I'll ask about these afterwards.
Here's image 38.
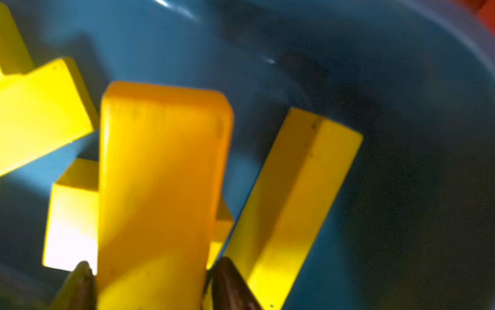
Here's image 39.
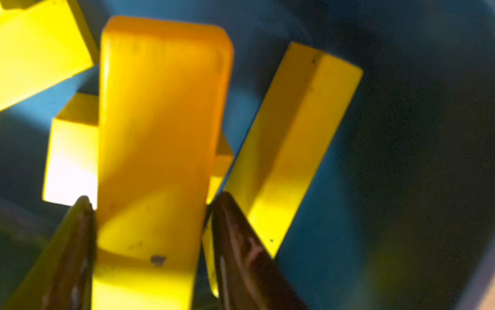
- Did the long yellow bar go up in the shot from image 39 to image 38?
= no
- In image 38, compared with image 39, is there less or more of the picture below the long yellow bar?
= less
